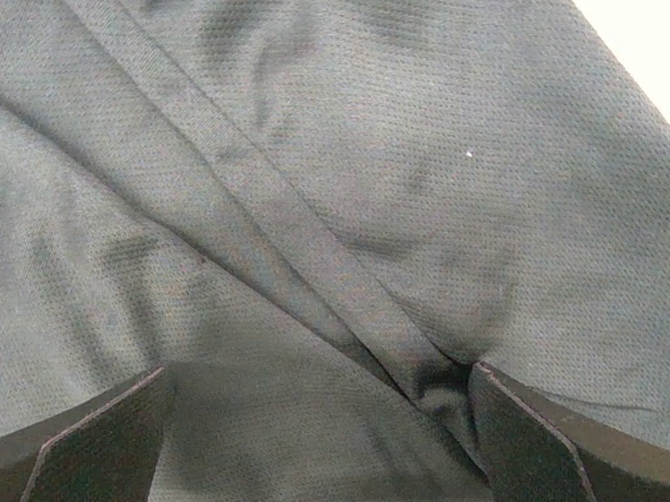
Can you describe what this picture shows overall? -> A close-up view shows dark grey textured fabric filling most of the frame, with folds and a band running diagonally across it. Two dark gripper fingers come in from the bottom corners. A bit of pale surface is visible at the top right.
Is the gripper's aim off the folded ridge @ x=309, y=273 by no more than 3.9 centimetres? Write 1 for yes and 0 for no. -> 1
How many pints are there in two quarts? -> Four pints
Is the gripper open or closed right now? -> The gripper is open, with a wide gap between its fingers.
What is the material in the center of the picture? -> It is dark grey fabric with a fine textured weave, probably part of a garment.
